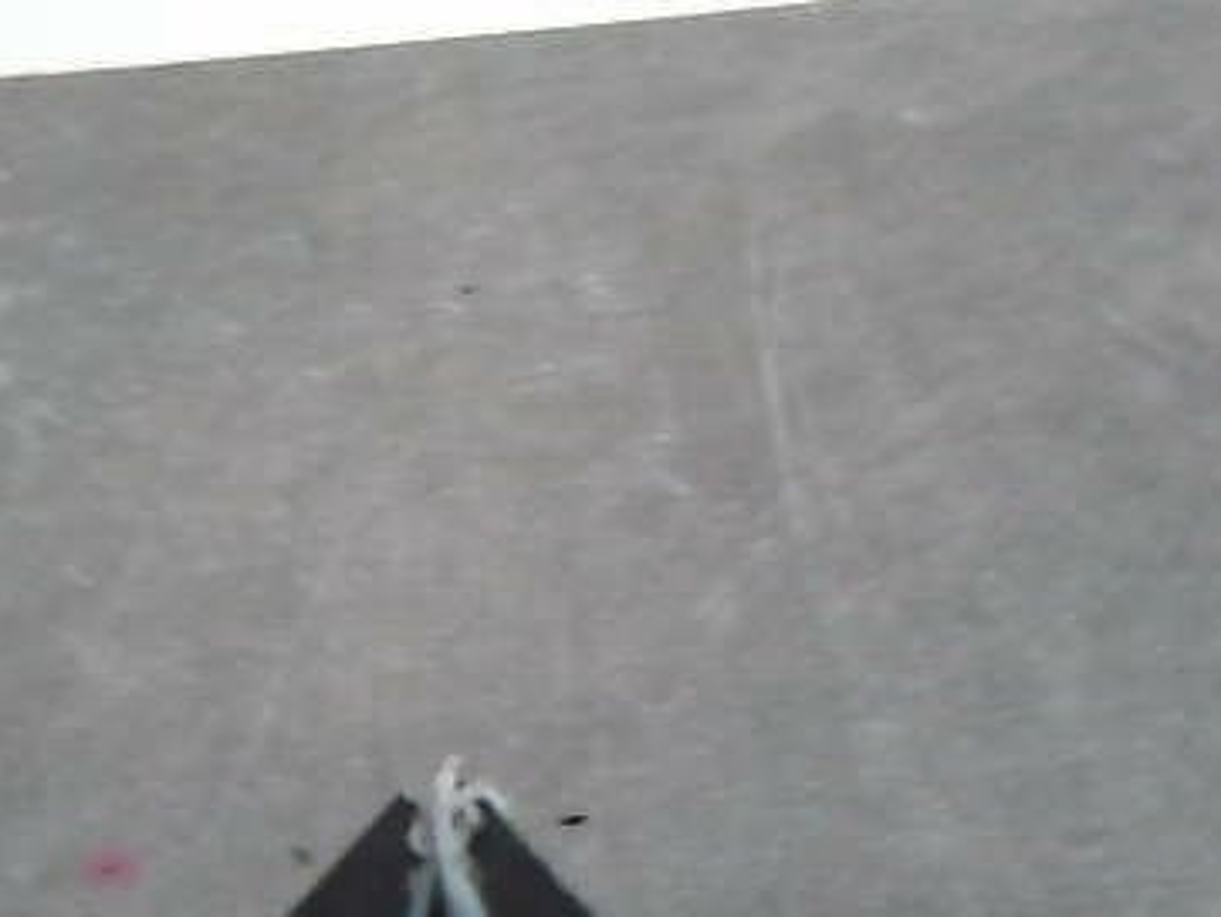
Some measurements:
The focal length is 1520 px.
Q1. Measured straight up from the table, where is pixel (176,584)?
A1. It's 0.0 cm up.

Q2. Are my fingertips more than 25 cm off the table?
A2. no

